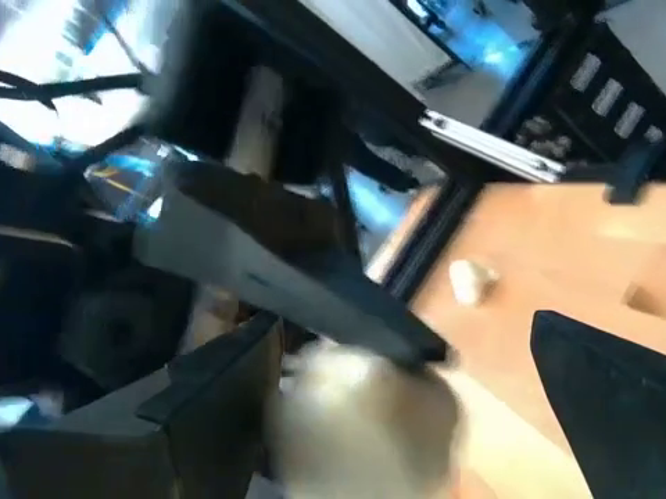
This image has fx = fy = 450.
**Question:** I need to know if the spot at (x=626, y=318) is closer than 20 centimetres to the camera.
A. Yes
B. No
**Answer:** B

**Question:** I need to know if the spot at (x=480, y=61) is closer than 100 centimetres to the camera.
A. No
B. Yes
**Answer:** A

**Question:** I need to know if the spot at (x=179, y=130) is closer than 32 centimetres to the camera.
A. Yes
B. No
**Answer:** A

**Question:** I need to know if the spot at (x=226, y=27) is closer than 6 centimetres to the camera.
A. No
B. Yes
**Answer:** A

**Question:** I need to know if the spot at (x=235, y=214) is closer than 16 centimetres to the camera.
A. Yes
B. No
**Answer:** A

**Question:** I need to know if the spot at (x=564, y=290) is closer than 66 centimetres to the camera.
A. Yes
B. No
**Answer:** A

